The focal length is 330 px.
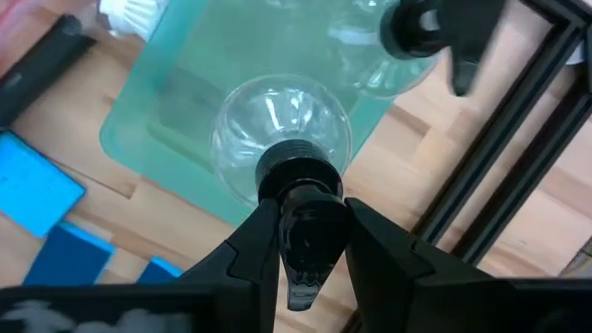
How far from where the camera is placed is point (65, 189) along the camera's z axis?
0.317 metres

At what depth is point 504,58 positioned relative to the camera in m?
0.326

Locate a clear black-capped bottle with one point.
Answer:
(284, 122)

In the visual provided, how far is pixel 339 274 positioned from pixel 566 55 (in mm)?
313

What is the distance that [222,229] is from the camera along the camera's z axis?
0.352m

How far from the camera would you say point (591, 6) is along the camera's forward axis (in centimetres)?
30.2

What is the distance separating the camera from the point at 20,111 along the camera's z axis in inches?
11.40

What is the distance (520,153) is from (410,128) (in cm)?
12.4

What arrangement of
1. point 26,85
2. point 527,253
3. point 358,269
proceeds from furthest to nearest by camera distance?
point 527,253
point 26,85
point 358,269

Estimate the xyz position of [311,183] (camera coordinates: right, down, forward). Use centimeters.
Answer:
(0.5, 0.5, 10.7)

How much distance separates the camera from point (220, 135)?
5.70 inches

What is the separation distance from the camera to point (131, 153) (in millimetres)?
324

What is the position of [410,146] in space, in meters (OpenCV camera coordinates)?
(0.119, -0.021, 0.342)

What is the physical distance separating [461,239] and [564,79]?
193 millimetres

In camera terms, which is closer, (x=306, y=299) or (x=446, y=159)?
(x=306, y=299)

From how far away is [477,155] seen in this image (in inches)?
13.31

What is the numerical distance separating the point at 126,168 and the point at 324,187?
28.4cm

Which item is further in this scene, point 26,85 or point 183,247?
point 183,247
